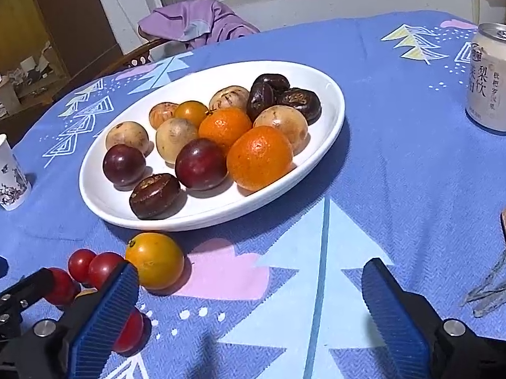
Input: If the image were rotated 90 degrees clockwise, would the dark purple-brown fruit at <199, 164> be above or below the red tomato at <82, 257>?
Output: below
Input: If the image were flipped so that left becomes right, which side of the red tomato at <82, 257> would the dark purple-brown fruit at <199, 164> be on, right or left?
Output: left
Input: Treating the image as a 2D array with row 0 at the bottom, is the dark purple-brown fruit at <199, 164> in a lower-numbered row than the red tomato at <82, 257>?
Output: no
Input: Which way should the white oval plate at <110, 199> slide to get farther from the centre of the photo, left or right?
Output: left
